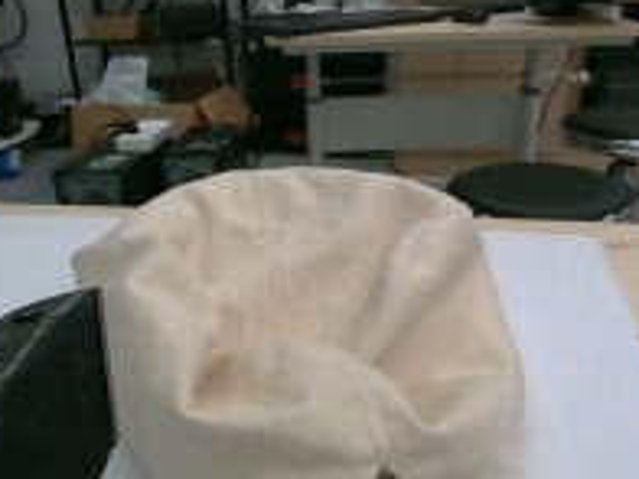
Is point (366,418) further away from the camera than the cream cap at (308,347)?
nope
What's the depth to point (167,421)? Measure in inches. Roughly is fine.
8
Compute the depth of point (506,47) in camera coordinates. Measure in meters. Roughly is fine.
1.49
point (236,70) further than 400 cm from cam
nope
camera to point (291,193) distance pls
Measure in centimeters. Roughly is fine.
37
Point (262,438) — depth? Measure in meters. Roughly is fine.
0.20
